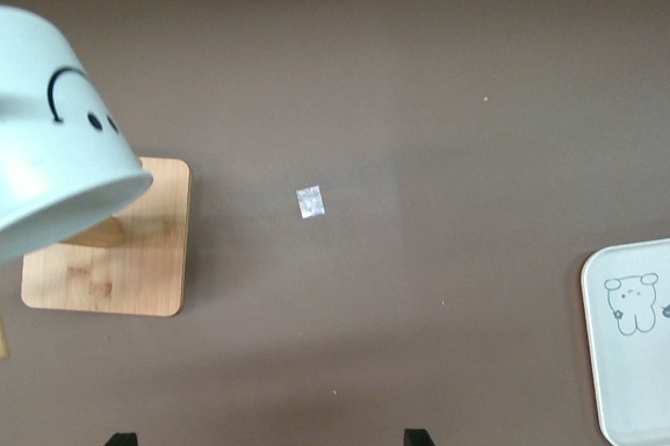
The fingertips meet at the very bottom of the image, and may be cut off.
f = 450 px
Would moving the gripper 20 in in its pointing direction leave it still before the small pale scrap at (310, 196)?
No

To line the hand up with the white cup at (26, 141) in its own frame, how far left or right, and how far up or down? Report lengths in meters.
It's 0.103 m to the left and 0.113 m up in the gripper's frame.

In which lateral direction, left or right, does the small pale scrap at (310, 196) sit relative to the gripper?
Right, judging by the image.

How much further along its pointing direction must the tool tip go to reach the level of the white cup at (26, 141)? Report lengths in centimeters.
Approx. 2.8 cm.

